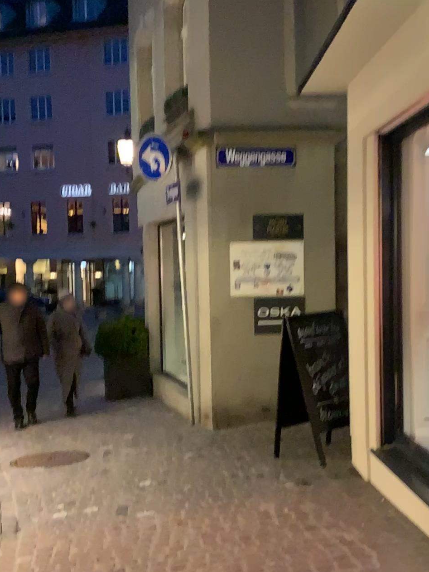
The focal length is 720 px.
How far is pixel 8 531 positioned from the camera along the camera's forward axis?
4.50 metres

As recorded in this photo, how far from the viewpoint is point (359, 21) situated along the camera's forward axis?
164 inches

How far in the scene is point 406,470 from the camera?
4544 millimetres

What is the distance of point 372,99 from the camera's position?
477 centimetres

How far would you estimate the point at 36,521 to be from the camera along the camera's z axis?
4.67 metres

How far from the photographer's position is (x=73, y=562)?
12.8ft
